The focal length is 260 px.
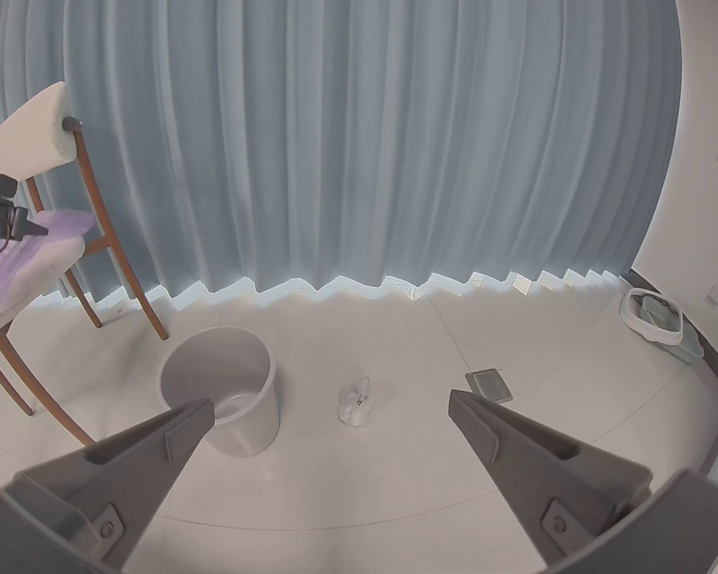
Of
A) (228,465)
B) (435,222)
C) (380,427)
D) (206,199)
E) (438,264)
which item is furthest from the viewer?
(438,264)

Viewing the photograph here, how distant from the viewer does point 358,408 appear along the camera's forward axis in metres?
0.562

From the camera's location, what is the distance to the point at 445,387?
2.226ft

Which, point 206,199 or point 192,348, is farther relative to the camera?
point 206,199

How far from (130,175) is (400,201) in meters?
0.888

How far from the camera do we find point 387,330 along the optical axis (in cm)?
84.6

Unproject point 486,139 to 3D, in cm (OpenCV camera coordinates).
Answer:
(43.6, -48.7, 73.9)

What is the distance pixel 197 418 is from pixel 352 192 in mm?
829

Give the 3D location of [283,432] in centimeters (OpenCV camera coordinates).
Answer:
(-17.3, 34.8, 54.7)

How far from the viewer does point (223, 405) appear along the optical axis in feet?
1.865

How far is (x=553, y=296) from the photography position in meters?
1.050

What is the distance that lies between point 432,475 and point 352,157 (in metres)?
0.889

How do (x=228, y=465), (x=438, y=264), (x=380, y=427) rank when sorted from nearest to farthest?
(x=228, y=465) < (x=380, y=427) < (x=438, y=264)

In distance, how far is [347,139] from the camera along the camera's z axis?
72.2 cm

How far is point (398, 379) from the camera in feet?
2.290

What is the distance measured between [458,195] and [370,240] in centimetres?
36.4

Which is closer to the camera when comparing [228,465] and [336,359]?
[228,465]

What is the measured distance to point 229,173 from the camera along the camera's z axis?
2.370 feet

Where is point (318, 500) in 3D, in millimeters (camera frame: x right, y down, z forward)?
(-74, 441, 434)

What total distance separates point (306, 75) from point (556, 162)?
0.912 meters

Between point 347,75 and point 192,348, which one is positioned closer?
point 192,348

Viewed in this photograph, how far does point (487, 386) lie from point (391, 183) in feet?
2.191

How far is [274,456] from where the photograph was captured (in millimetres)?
498
